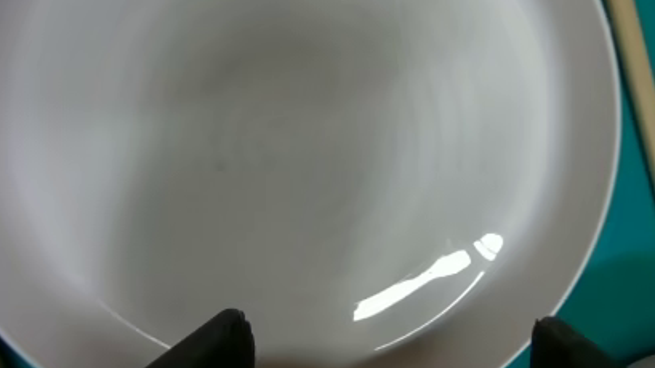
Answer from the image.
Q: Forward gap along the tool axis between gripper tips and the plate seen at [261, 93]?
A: Still 0.078 meters.
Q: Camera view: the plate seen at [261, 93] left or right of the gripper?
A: I'm going with left.
